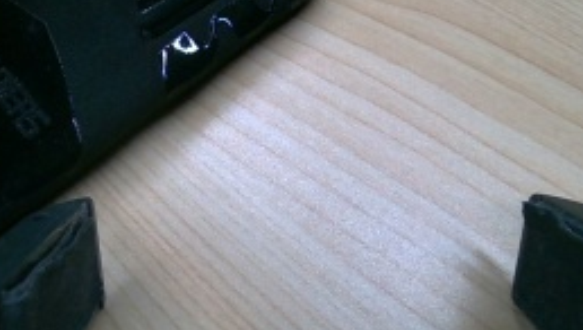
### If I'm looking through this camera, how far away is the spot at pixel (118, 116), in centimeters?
Somewhere near 11.4 cm.

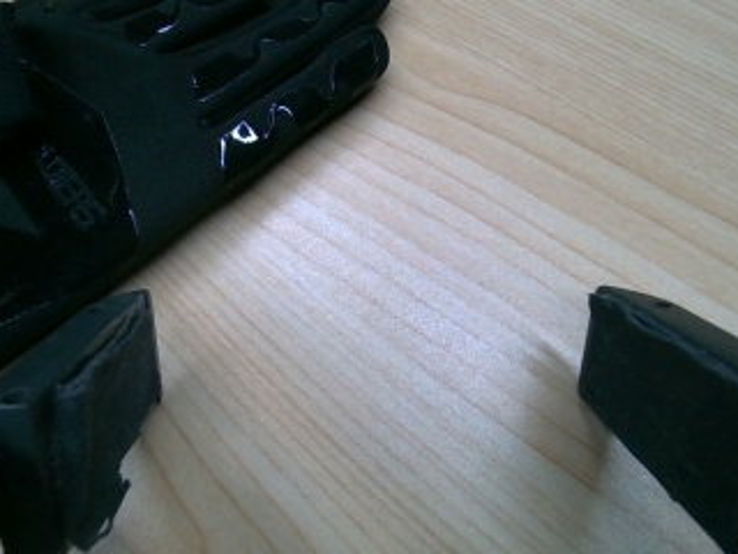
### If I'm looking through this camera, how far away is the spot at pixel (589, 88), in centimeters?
Somewhere near 15.3 cm.

